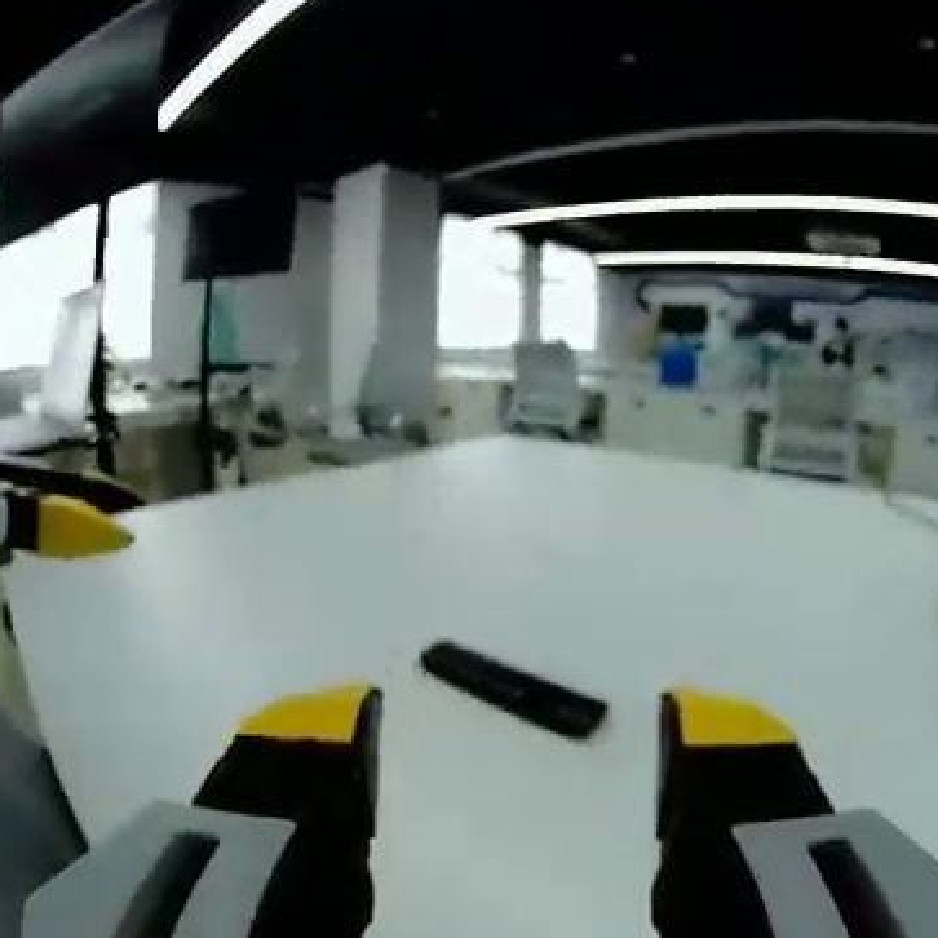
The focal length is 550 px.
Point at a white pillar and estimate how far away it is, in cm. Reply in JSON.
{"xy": [386, 213], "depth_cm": 388.9}
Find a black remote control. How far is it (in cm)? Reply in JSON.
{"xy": [541, 704], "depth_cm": 33.7}
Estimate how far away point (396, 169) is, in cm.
390.9
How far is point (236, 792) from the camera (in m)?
0.063
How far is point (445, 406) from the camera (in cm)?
363.5
